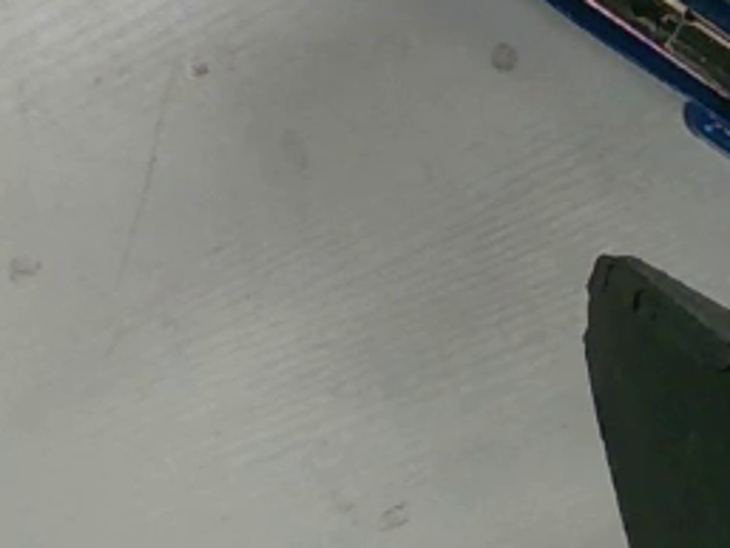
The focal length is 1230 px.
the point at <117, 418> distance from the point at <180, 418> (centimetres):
1.7
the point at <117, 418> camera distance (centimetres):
33.6
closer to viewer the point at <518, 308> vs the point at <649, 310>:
point at <649, 310>
